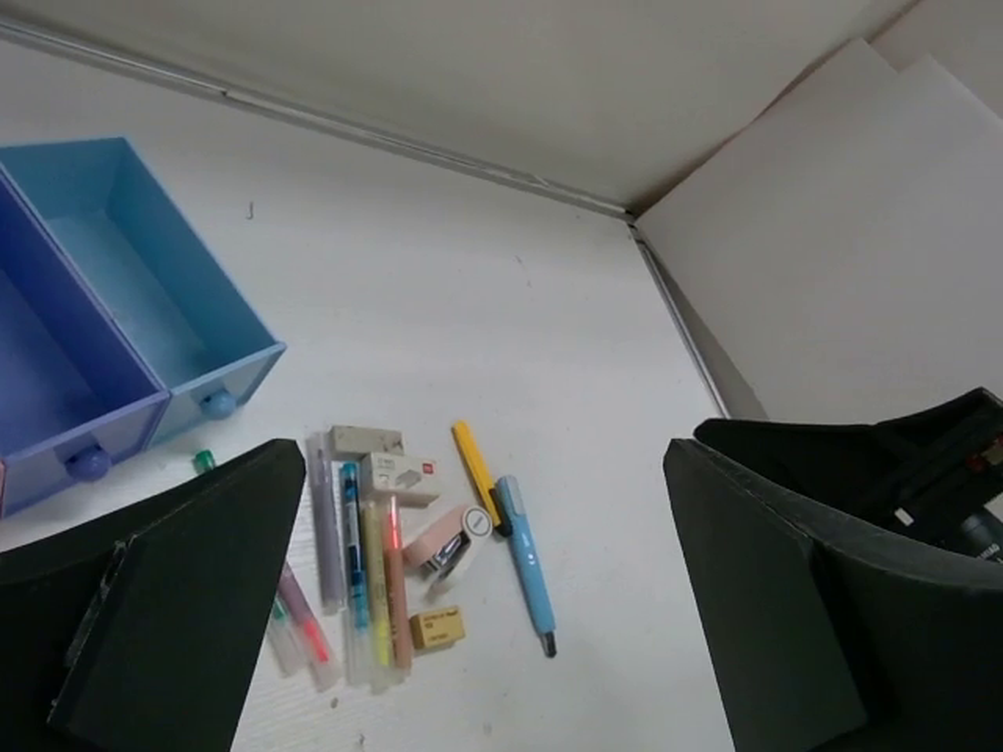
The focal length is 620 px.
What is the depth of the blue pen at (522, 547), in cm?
46.4
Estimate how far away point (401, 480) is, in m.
0.436
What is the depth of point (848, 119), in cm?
75.7
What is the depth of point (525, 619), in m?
0.460
